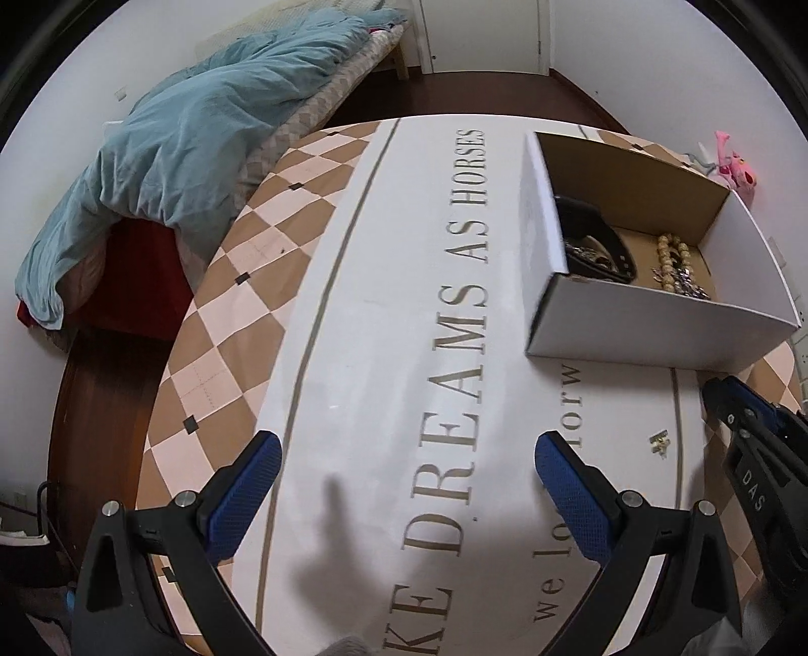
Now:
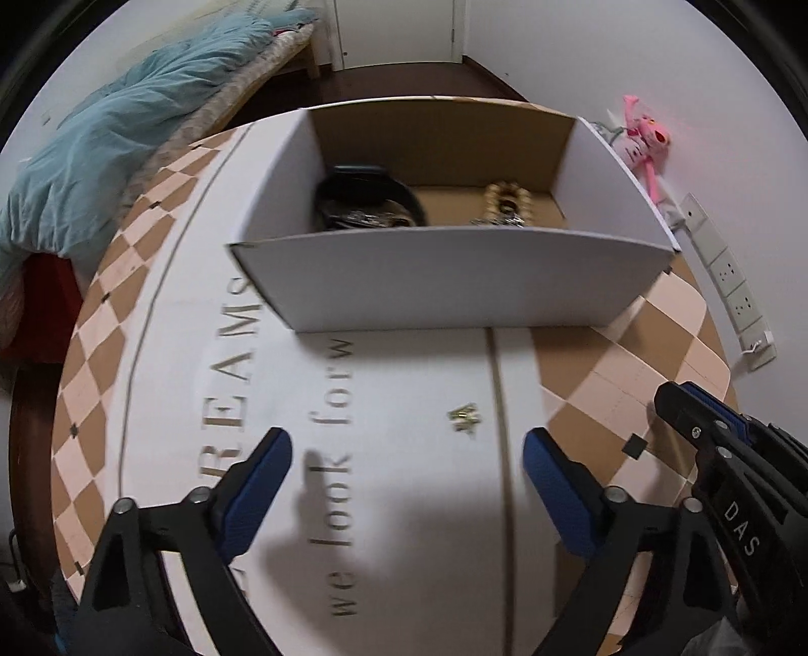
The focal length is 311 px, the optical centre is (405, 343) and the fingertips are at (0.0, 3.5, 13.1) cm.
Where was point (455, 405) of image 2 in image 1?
[654, 431]
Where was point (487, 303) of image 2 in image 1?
[679, 351]
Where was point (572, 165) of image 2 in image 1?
[722, 230]
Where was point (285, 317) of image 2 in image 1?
[533, 341]
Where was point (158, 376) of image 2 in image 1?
[349, 382]
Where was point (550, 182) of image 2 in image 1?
[699, 239]
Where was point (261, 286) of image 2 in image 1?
[542, 313]
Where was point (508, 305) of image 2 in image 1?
[691, 354]
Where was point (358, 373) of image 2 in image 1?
[585, 399]
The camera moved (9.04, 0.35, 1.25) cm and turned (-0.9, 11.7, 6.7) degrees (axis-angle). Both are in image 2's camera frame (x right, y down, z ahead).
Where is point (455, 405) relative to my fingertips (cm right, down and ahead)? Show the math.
Match in image 1: (654, 431)
Lens distortion: too large to triangulate
Depth ≈ 13.9 cm
Right of the camera = (x - centre x) · depth / focal length = (455 - 405) · 13.9 / 311 = 2.2 cm
Down from the camera = (y - centre y) · depth / focal length = (405 - 343) · 13.9 / 311 = 2.8 cm
Offset = (right, down, depth) - fingertips = (2.2, 2.8, 13.9) - (0.0, 3.5, 13.1) = (2.2, -0.7, 0.8) cm
Between the fingers? maybe
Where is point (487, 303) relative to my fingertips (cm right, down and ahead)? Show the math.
Match in image 1: (679, 351)
Lens distortion: too large to triangulate
Depth ≈ 13.3 cm
Right of the camera = (x - centre x) · depth / focal length = (487 - 405) · 13.3 / 311 = 3.5 cm
Down from the camera = (y - centre y) · depth / focal length = (303 - 343) · 13.3 / 311 = -1.7 cm
Offset = (right, down, depth) - fingertips = (3.5, -1.7, 13.3) - (0.0, 3.5, 13.1) = (3.5, -5.2, 0.2) cm
Between the fingers? no
